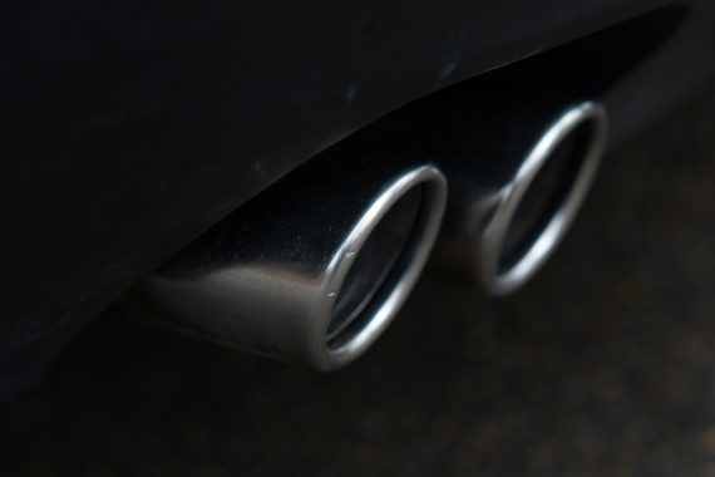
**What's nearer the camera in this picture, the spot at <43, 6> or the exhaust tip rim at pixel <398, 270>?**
Closer: the spot at <43, 6>

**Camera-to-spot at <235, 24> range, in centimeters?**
Looks like 60.8 centimetres.

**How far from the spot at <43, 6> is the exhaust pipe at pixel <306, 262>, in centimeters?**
Looks like 15.4 centimetres.

